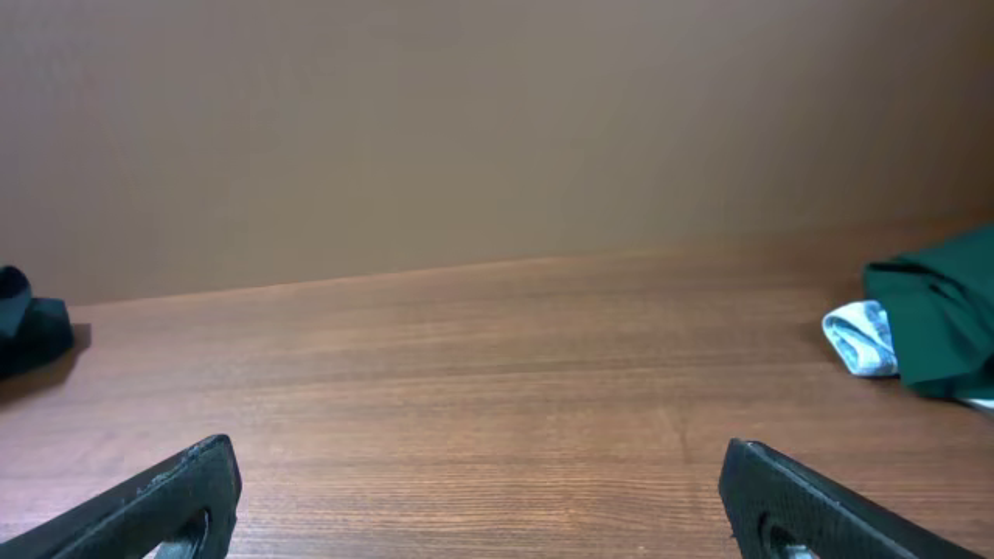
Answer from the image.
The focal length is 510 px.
Moving forward 100 mm along where it's aimed, does the hand stay short of the dark green garment @ column 929, row 284?
A: Yes B: No
A
In order to align with the dark green garment @ column 929, row 284, should the arm translate left or right?
A: right B: left
A
